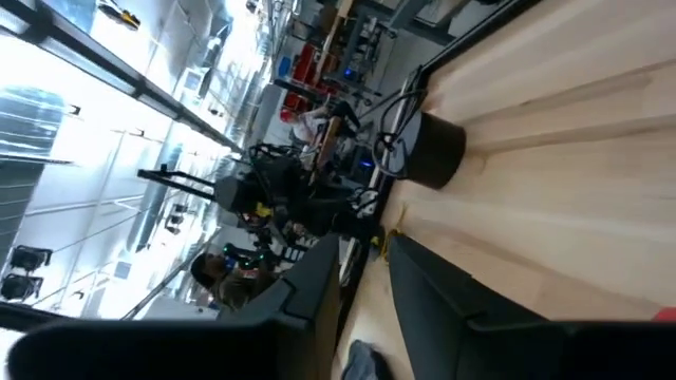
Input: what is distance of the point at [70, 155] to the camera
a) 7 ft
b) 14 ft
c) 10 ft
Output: c
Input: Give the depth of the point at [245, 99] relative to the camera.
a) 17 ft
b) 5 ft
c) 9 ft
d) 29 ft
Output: a
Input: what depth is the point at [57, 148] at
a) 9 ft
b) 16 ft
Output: a
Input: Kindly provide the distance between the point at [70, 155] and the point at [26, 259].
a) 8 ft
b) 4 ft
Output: b
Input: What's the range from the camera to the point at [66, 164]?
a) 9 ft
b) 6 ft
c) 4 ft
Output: a
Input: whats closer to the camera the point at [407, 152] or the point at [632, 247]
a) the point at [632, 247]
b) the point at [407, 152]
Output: a
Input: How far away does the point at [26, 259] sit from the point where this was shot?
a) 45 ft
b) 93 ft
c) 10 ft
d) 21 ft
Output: c
